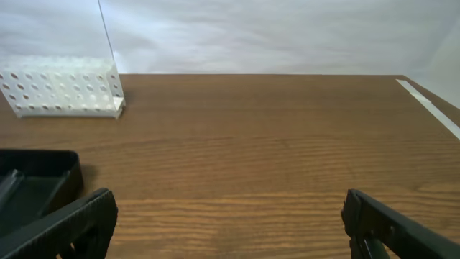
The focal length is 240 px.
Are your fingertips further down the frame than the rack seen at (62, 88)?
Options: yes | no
yes

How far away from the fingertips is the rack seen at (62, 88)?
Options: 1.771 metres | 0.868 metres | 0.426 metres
0.426 metres

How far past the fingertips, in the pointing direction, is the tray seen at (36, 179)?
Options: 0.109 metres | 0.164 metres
0.164 metres

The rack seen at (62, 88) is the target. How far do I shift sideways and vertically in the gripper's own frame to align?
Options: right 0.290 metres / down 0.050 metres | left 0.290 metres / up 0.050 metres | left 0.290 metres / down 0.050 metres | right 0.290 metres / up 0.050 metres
left 0.290 metres / down 0.050 metres

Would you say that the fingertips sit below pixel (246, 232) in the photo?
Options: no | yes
no

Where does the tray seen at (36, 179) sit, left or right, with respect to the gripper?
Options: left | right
left

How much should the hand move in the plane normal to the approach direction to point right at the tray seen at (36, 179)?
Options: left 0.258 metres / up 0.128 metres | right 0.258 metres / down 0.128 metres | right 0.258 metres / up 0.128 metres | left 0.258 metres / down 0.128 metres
left 0.258 metres / down 0.128 metres

